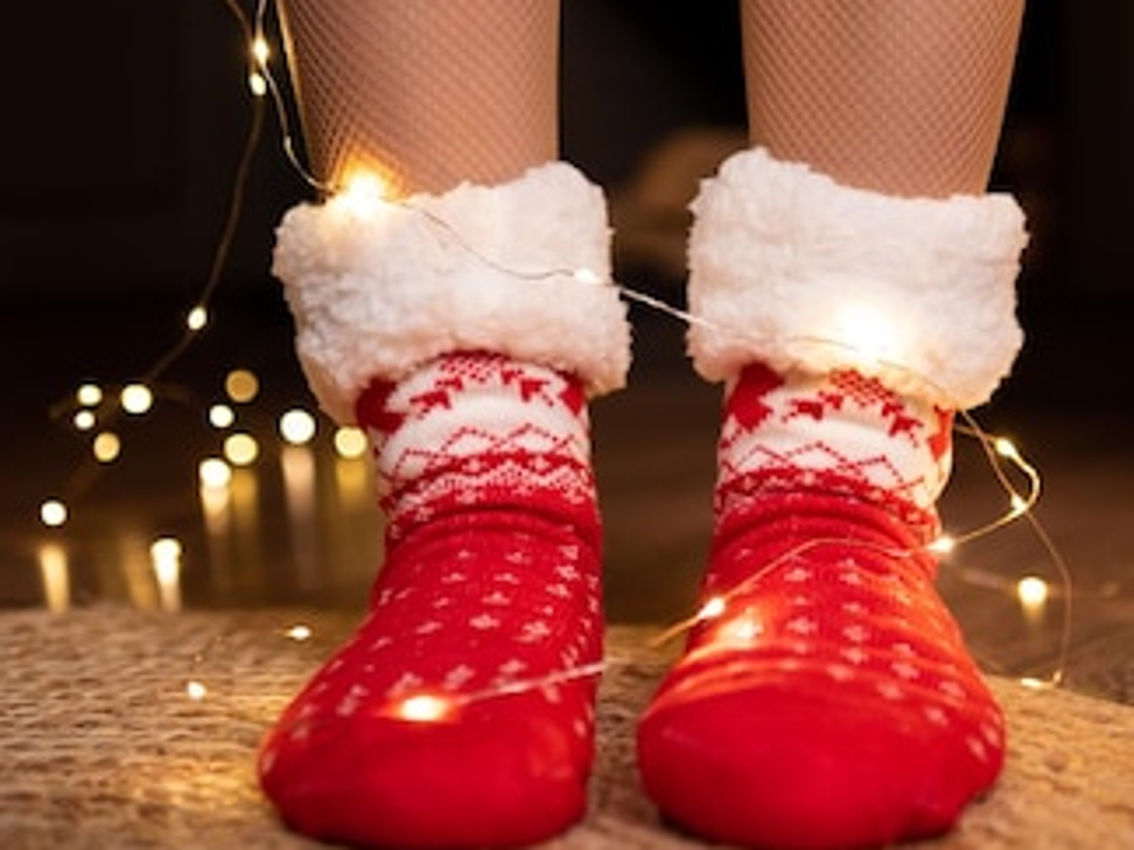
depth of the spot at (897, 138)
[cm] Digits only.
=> 106.8
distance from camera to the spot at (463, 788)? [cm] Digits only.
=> 92.5
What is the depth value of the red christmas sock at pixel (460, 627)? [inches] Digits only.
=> 39.3
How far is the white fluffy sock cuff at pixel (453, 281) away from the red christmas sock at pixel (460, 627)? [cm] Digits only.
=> 11.8
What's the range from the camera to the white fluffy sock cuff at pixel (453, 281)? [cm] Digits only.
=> 104.4
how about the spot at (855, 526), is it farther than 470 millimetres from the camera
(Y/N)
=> Y
